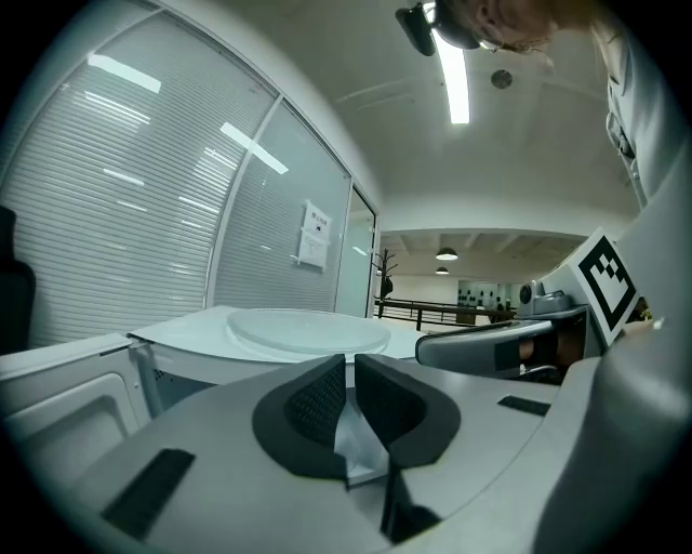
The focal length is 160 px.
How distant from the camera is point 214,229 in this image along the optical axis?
1.971 feet

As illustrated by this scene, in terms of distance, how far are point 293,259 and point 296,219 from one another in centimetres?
27.5

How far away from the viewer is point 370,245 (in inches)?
88.96

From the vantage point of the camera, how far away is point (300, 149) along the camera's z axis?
998 mm

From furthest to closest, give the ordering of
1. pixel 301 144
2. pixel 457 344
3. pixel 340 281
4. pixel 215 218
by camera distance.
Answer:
1. pixel 340 281
2. pixel 301 144
3. pixel 215 218
4. pixel 457 344

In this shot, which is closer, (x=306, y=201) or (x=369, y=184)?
(x=306, y=201)

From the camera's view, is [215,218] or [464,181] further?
[464,181]

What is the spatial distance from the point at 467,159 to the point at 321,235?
8.608 feet

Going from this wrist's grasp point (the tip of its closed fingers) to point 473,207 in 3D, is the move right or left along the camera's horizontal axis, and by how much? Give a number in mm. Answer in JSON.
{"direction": "right", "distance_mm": 1729}

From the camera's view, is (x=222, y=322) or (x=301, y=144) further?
(x=301, y=144)

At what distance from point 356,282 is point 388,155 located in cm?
218.7

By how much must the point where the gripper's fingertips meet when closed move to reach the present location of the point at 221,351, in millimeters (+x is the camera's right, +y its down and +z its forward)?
(-126, 18, 10)

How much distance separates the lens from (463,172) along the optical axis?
1931mm

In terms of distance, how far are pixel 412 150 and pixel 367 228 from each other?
153.5 cm

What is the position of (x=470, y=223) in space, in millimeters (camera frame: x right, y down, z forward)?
(1661, -685, 1849)

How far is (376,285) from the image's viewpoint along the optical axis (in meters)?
2.351

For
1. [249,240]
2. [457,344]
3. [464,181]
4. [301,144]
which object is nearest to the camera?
[457,344]

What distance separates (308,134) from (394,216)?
5.590 feet

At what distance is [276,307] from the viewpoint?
3.069 feet

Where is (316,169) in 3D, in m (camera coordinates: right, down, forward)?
(-0.255, -0.842, 1.167)

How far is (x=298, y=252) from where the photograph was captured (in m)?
1.082

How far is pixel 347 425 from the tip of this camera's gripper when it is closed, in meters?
0.278

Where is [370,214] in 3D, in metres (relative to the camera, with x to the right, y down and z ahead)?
(0.319, -0.850, 2.246)

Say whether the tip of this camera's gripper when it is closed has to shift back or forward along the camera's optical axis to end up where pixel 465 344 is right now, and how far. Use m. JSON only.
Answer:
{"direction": "back", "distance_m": 0.032}

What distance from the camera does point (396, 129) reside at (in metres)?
1.820

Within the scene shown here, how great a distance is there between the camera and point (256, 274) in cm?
81.6

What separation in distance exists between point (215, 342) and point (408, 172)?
9.990ft
